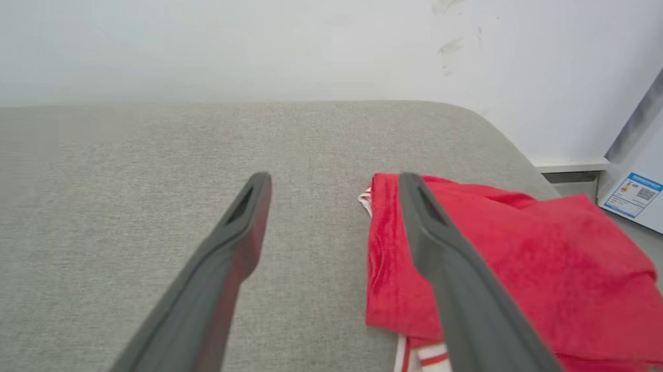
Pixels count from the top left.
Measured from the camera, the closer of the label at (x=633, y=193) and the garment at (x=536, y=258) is the garment.
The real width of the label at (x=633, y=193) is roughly 4.1 inches.
